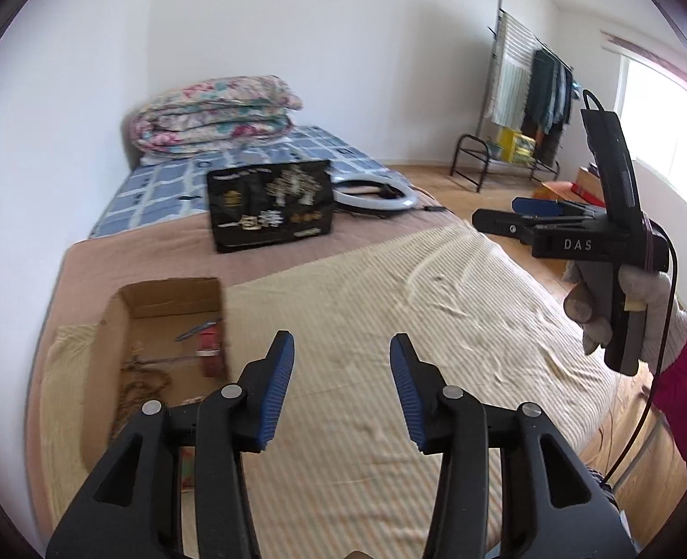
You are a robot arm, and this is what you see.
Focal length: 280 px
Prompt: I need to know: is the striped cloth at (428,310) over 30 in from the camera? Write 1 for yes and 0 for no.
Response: 0

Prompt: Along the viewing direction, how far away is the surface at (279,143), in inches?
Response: 44 in

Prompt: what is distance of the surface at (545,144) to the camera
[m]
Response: 1.80 m

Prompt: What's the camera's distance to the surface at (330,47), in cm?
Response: 123 cm

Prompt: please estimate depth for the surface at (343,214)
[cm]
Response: 62 cm

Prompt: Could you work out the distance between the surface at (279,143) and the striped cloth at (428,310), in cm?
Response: 104 cm

